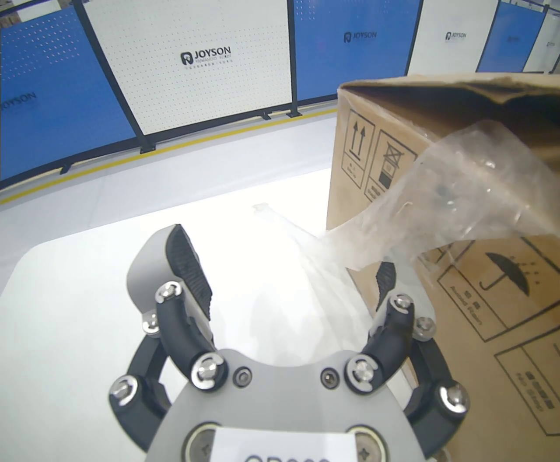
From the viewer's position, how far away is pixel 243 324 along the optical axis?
0.20 m

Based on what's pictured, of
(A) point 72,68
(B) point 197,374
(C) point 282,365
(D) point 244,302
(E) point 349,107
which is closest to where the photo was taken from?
(B) point 197,374

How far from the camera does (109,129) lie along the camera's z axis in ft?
5.36

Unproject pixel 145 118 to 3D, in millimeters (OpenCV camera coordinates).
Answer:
(-1186, -949, 1689)

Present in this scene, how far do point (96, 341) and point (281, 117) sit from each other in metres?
2.34

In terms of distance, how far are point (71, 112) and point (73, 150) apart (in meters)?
0.32

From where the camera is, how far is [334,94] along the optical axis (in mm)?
2234

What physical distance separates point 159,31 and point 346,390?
218.2 centimetres

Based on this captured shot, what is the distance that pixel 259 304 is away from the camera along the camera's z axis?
0.21 m

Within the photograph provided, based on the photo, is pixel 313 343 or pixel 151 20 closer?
pixel 313 343

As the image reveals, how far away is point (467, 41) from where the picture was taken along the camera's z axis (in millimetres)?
2284

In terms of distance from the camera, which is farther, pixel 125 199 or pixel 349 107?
pixel 125 199

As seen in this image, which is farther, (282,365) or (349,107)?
(282,365)

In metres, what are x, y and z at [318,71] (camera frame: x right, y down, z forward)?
(0.321, -1.586, 2.017)

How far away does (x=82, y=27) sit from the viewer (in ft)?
3.86

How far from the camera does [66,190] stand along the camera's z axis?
151.0cm

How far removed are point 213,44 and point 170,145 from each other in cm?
89.3

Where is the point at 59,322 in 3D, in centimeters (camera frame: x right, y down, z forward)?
(-24.7, 9.9, 20.8)

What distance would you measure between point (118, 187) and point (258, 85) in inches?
58.04

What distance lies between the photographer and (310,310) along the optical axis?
202 mm

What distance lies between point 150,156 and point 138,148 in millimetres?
215

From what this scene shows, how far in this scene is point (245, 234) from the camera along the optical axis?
27.3cm

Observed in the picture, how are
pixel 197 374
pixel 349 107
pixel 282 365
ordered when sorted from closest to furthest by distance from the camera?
pixel 197 374, pixel 349 107, pixel 282 365
